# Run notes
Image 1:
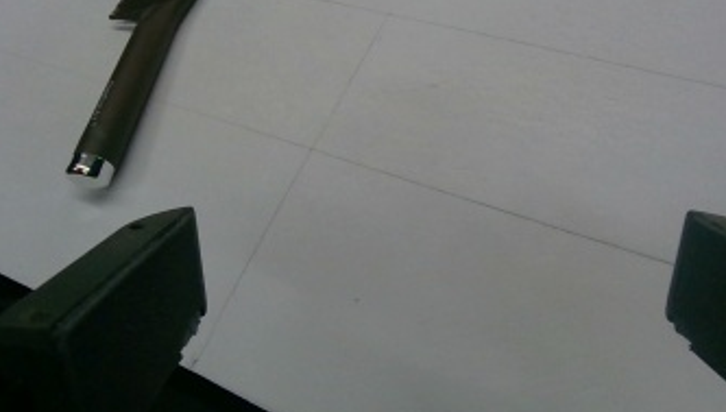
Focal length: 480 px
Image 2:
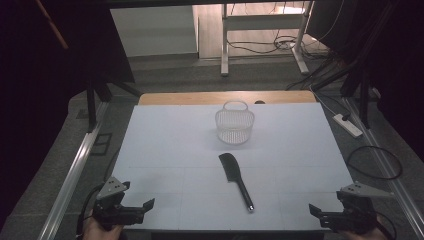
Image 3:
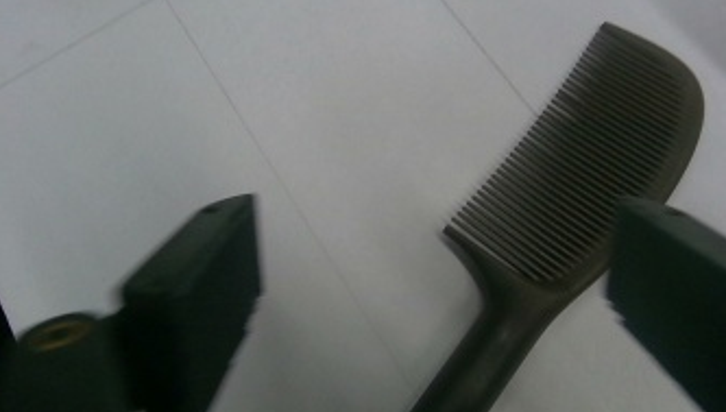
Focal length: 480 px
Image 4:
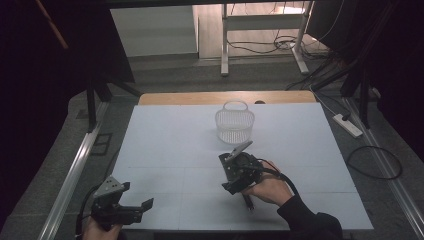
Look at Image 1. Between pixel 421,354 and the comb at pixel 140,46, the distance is 21.5 centimeters.
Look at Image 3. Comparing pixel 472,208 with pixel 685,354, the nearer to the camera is pixel 685,354.
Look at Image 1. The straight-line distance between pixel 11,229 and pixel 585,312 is 26.6 centimeters.
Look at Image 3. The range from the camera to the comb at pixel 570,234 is 15.6 centimeters.
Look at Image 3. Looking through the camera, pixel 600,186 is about 15.8 centimeters away.
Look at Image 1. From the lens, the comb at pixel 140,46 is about 25.9 centimeters away.
